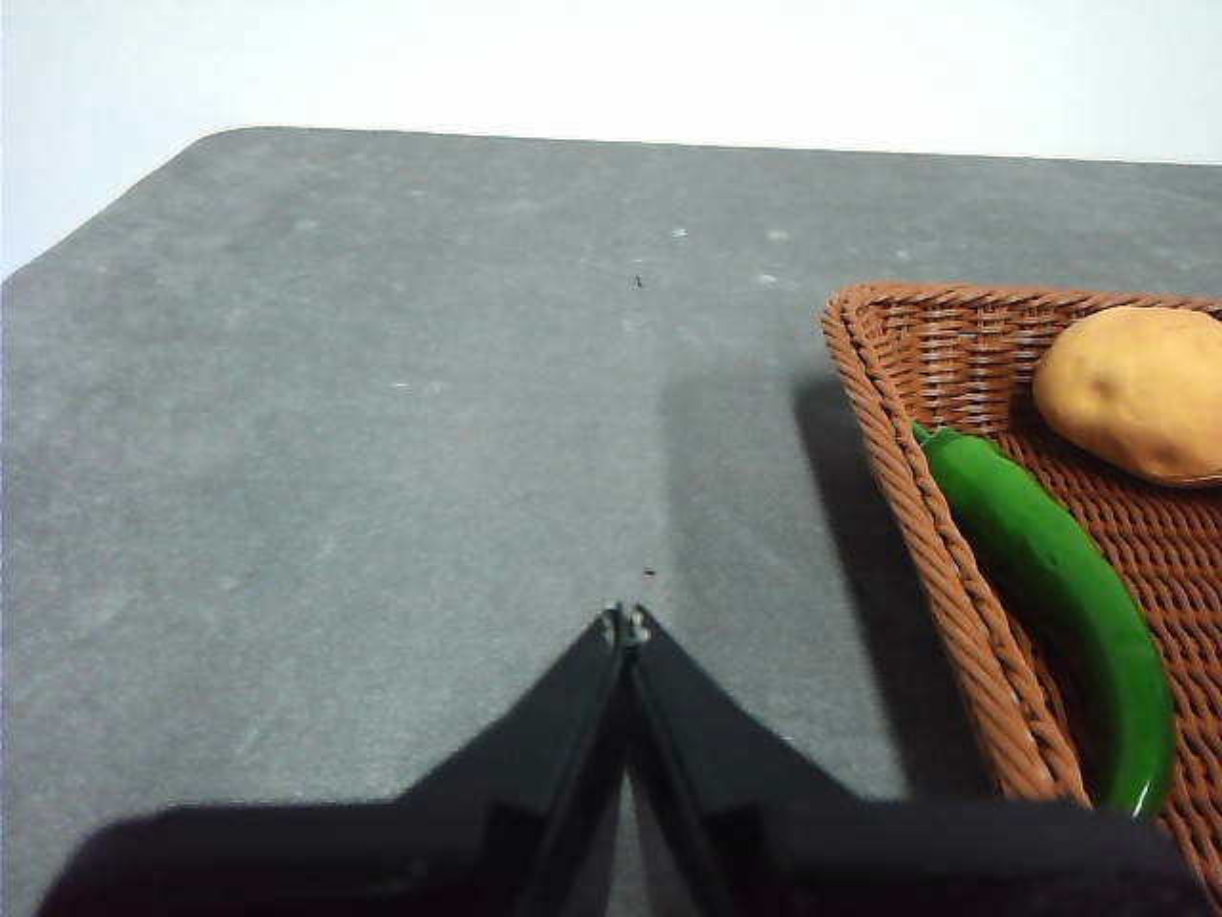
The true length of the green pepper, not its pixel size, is 0.126 metres.
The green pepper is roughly 0.031 metres across.
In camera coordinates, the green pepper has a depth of 0.255 metres.
